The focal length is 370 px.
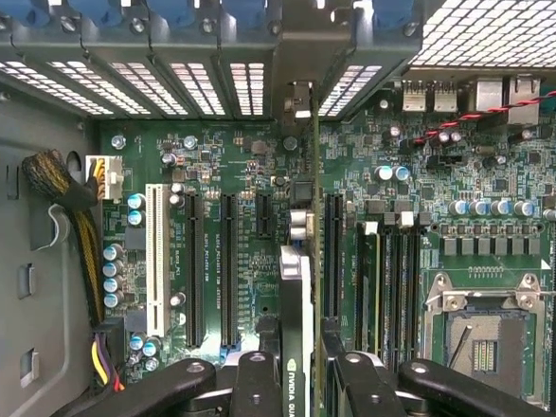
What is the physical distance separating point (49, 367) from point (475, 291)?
0.786 ft

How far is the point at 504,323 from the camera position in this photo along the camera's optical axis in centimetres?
23.1

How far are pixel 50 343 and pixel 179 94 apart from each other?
0.14 metres

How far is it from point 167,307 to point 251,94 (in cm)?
13.1

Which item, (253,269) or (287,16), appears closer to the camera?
(287,16)

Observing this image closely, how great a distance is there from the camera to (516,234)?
0.23 metres

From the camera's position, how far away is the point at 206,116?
0.21 m

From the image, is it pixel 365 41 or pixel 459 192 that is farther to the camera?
pixel 459 192

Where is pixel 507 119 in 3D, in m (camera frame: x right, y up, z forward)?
(0.123, 0.048, 0.199)

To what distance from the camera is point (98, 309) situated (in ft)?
0.71

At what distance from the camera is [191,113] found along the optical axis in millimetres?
204

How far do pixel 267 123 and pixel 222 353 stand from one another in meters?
0.14

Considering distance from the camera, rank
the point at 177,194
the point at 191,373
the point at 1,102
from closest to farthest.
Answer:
the point at 191,373
the point at 1,102
the point at 177,194

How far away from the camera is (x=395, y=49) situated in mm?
115

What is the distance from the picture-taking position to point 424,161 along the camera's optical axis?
8.93 inches

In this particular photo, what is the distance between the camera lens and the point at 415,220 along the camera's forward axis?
0.21m

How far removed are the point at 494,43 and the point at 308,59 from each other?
0.09 meters

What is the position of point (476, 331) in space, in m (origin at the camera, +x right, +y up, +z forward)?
(0.123, -0.076, 0.230)

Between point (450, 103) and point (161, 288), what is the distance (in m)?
0.20

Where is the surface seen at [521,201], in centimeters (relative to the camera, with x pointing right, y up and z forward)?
(15.1, 0.4, 22.9)

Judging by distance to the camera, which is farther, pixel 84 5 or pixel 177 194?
pixel 177 194

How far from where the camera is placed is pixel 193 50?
11.5 cm

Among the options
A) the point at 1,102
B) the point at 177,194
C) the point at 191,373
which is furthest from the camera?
the point at 177,194
